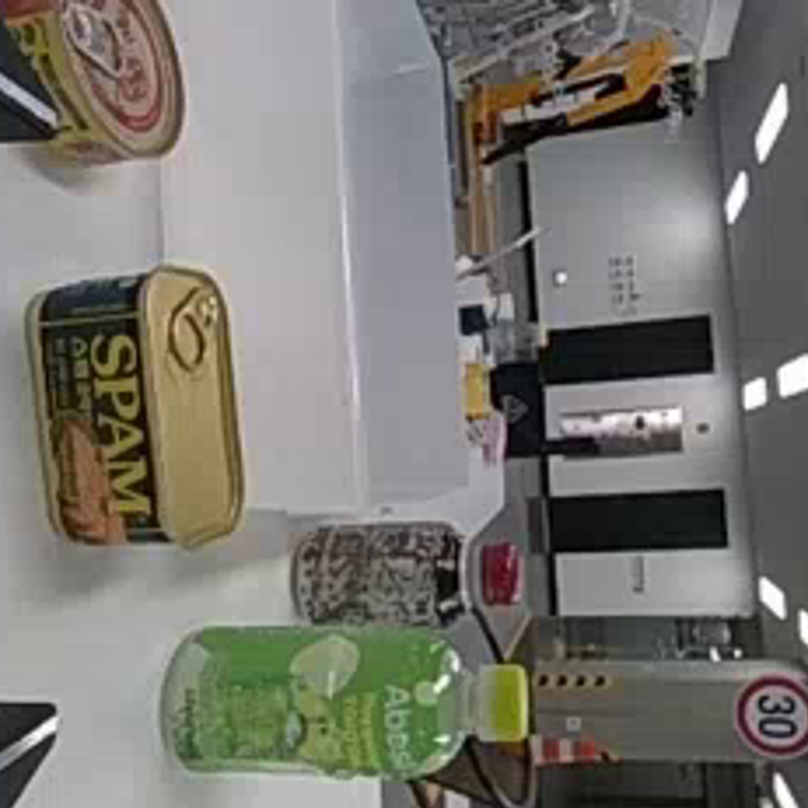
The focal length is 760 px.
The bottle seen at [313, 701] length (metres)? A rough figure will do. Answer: 0.16
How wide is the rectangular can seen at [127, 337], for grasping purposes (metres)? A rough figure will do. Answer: 0.07
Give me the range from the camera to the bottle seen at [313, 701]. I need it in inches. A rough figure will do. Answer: 12
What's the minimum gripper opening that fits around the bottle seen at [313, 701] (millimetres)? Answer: 60
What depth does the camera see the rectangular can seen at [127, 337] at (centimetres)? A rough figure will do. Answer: 26
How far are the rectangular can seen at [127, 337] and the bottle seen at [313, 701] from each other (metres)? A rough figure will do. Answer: 0.17
